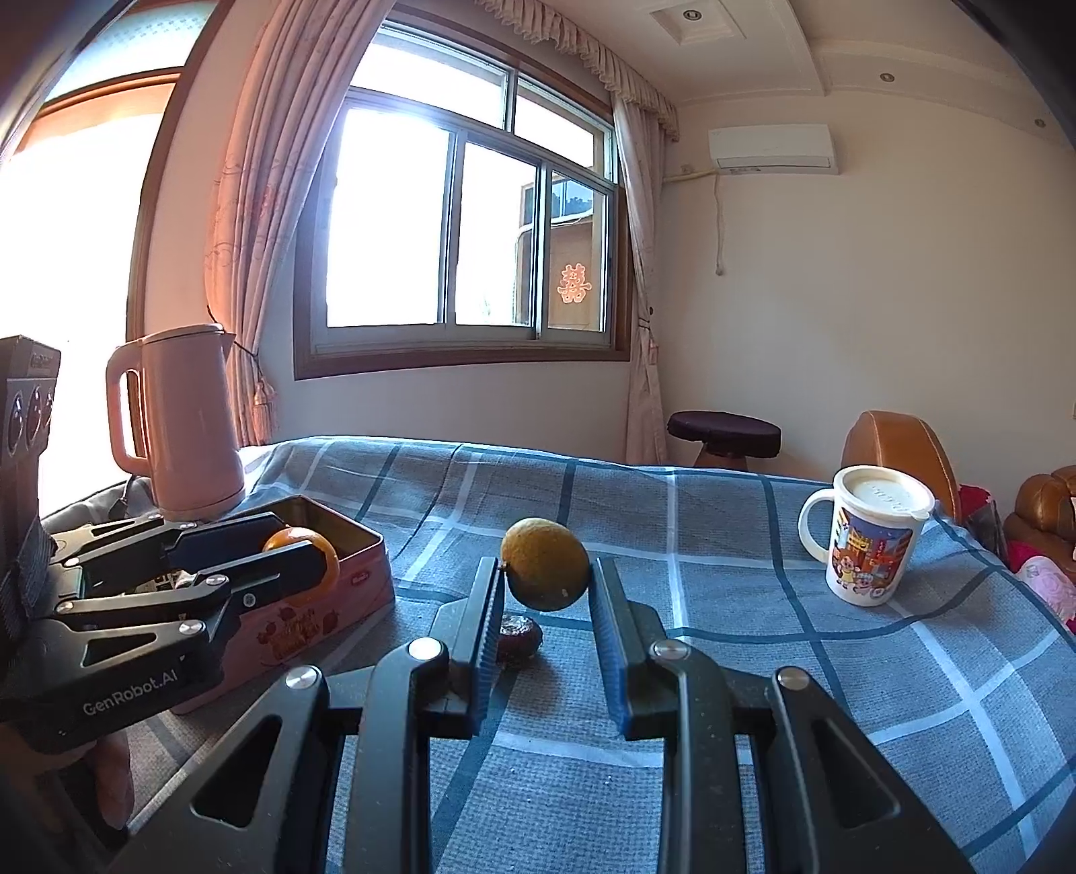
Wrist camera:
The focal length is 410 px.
To pick up the small yellow fruit at pixel column 547, row 559, how wide is it across?
Answer:
approx. 0.023m
the depth at the small yellow fruit at pixel column 547, row 559?
Answer:
approx. 0.112m
Determine the distance from the pink kettle at pixel column 192, row 465 to the stool at pixel column 730, row 438.
Answer:
approx. 1.950m
Of the stool and the pink kettle, which sits deeper in the scene?
Answer:
the stool
